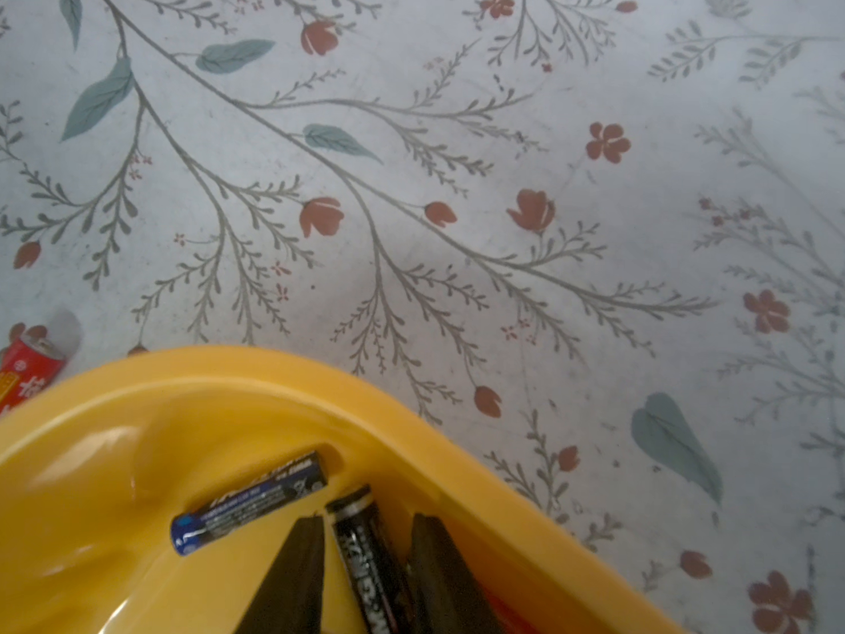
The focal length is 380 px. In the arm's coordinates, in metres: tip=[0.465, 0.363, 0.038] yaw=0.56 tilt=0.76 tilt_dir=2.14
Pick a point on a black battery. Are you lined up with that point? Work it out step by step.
Black battery: at (362, 557)
Going straight down, the gripper lands at: (369, 535)
Offset right in the picture ~ -0.001 m
Offset up in the picture ~ -0.005 m
Picture right, in the arm's axes = (cos(yaw), sin(yaw)) = (cos(0.56), sin(0.56)) = (0.847, 0.531)
Picture up, in the arm's axes = (-sin(yaw), cos(yaw)) = (-0.531, 0.847)
Move = offset right * picture right + offset up * picture up = -0.001 * (0.847, 0.531) + (-0.005) * (-0.531, 0.847) = (0.002, -0.005) m
New position = tip + move = (0.465, 0.363) + (0.002, -0.005) = (0.467, 0.358) m
Distance to move = sqrt(0.002**2 + (-0.005)**2) = 0.005 m
Lined up (within 0.02 m)? 0.005 < 0.02, so yes
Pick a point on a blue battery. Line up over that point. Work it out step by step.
Blue battery: at (250, 502)
Going straight down, the gripper lands at: (369, 535)
Offset right in the picture ~ -0.033 m
Offset up in the picture ~ 0.006 m
Picture right, in the arm's axes = (cos(yaw), sin(yaw)) = (cos(0.56), sin(0.56)) = (0.847, 0.531)
Picture up, in the arm's axes = (-sin(yaw), cos(yaw)) = (-0.531, 0.847)
Move = offset right * picture right + offset up * picture up = -0.033 * (0.847, 0.531) + 0.006 * (-0.531, 0.847) = (-0.031, -0.012) m
New position = tip + move = (0.465, 0.363) + (-0.031, -0.012) = (0.434, 0.351) m
Distance to move = sqrt((-0.031)**2 + (-0.012)**2) = 0.033 m
Lined up before moving (within 0.02 m)? 0.033 >= 0.02, so no
